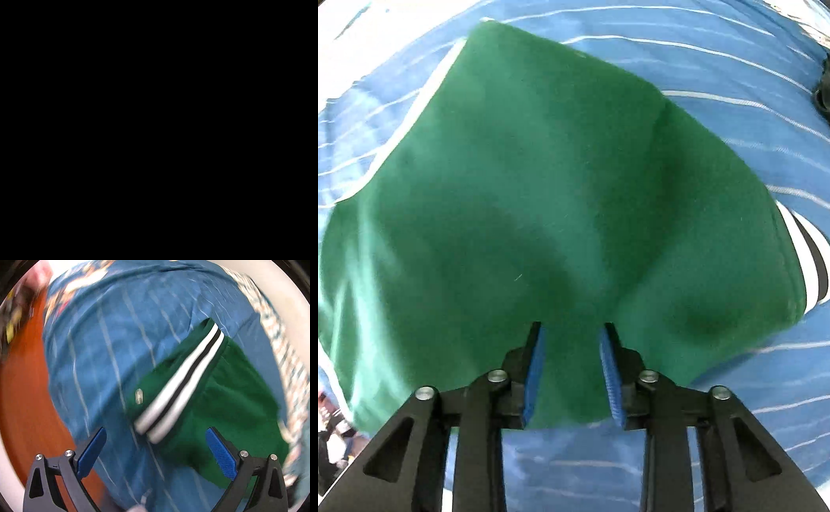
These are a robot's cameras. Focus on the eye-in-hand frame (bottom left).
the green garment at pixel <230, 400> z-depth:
15.1 cm
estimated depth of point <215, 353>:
16.7 cm
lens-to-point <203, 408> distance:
14.9 cm
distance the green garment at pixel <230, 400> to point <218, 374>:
4.0 cm
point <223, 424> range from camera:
14.5 cm
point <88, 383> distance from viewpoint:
13.2 cm
